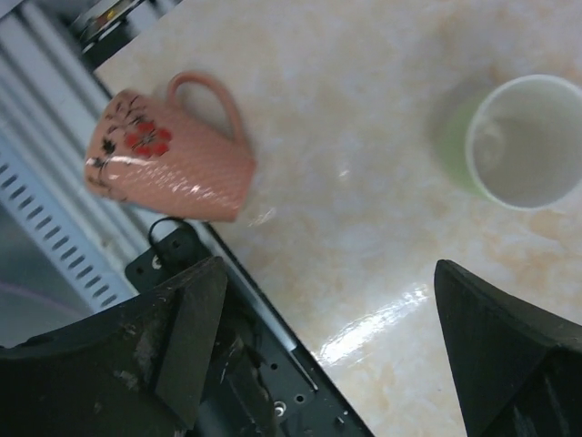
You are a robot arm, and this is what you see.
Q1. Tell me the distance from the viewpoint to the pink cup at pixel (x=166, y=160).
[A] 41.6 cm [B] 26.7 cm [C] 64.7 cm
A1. B

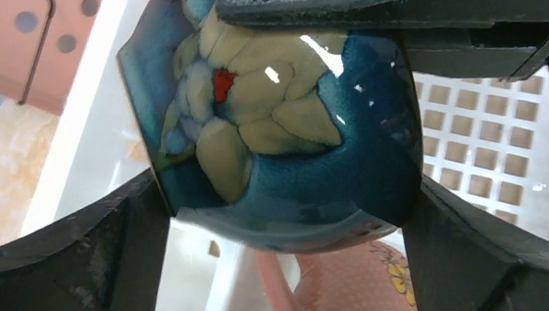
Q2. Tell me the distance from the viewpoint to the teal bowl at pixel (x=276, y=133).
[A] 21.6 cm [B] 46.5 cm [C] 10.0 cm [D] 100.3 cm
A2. C

